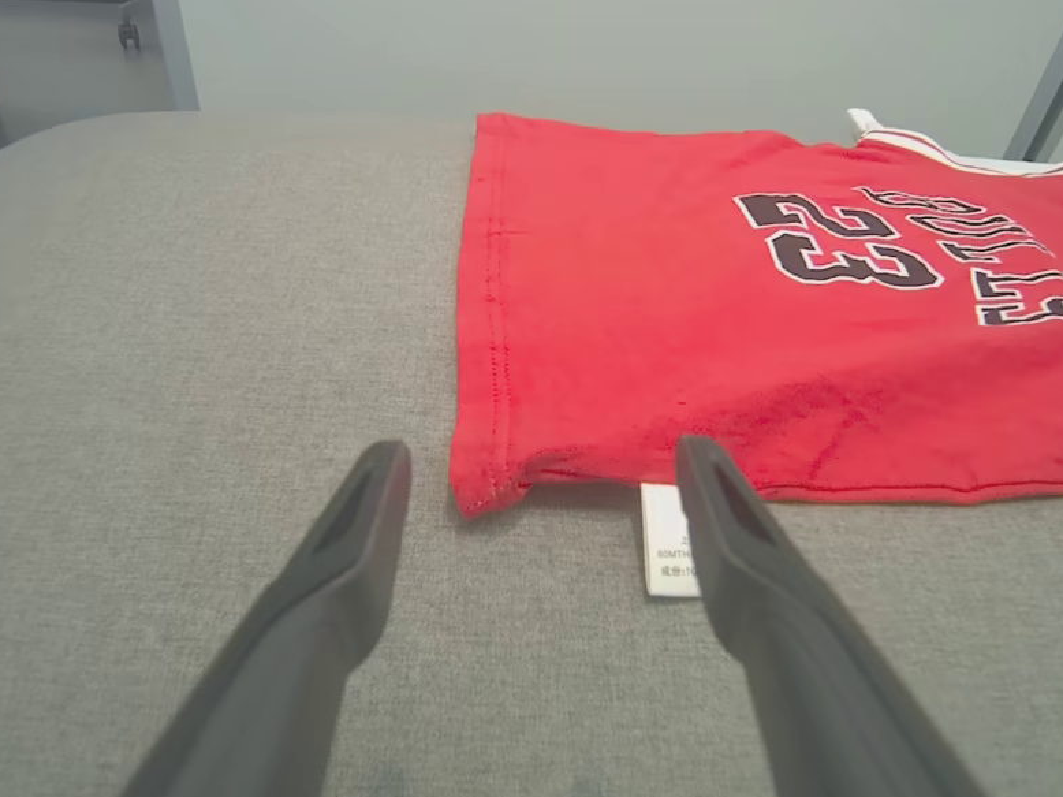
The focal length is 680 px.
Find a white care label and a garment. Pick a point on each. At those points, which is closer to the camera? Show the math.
White care label: at (672, 583), depth ≈ 18.6 cm
Garment: at (946, 330), depth ≈ 27.6 cm
Compare the depths: 18.6 < 27.6
Answer: white care label
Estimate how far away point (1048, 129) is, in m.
0.782
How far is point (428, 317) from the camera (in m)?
0.266
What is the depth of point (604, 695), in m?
0.172
